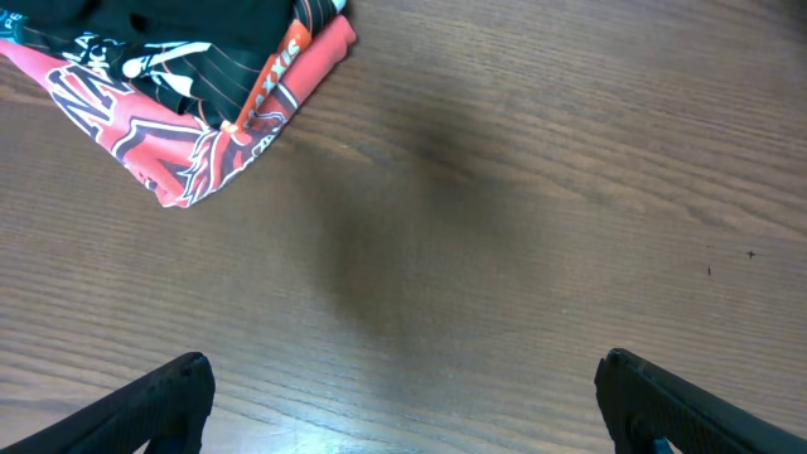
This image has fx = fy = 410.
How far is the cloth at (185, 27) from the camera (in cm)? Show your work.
True span ≈ 15.3 cm
Edges: (33, 27), (286, 27)
Span in pixels = 286 - 33 = 253 px
Depth = focal length * true span / span in pixels = 410 * 15.3 / 253 = 24.8 cm
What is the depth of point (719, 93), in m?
0.34
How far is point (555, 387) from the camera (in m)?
0.27
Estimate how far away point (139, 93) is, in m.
0.25
